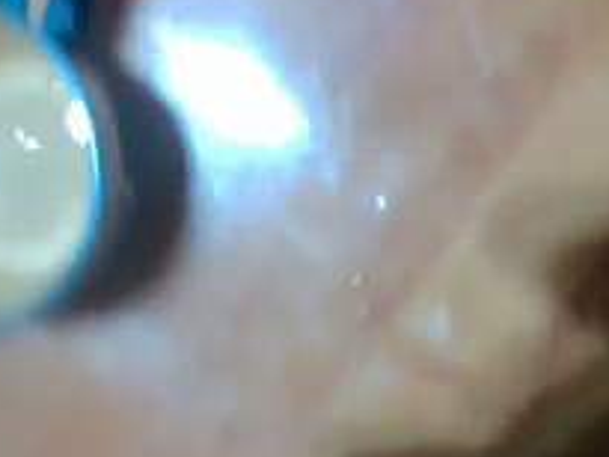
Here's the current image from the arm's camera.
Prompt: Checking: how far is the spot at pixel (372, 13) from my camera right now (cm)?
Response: About 41.1 cm.

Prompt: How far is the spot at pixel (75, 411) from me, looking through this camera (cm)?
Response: About 41.9 cm.

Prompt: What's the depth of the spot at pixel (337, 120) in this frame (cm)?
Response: About 41.3 cm.

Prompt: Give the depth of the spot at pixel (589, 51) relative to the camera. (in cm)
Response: About 40.9 cm.

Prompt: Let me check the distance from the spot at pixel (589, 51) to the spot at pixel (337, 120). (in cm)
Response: About 7.7 cm.

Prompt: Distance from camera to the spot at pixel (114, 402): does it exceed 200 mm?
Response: Yes.

